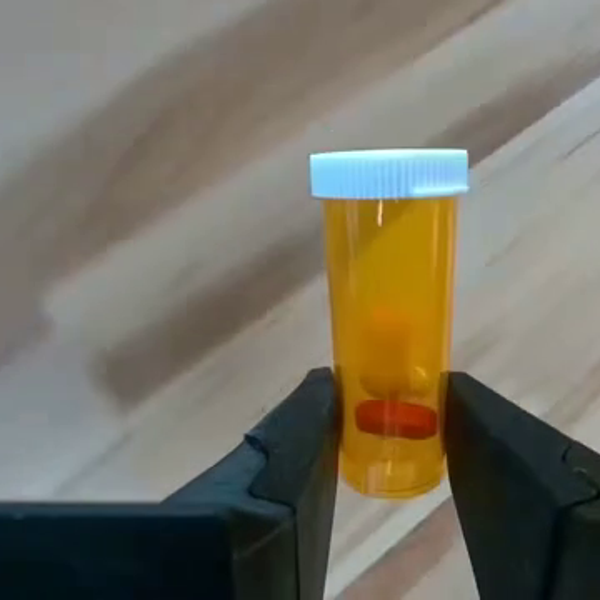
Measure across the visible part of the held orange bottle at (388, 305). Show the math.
True span ≈ 6.2 cm
Edges: (388, 150), (388, 497)
Span in pixels = 497 − 150 = 347 px
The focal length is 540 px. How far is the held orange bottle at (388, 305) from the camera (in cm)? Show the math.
Depth = focal length × true span ÷ span in pixels = 540 × 6.2 ÷ 347 = 9.6 cm
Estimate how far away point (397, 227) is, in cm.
8.9
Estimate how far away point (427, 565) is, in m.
0.186
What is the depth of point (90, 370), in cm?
16.6
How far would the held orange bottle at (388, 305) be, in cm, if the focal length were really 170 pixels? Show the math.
Depth = focal length × true span ÷ span in pixels = 170 × 6.2 ÷ 347 = 3.0 cm
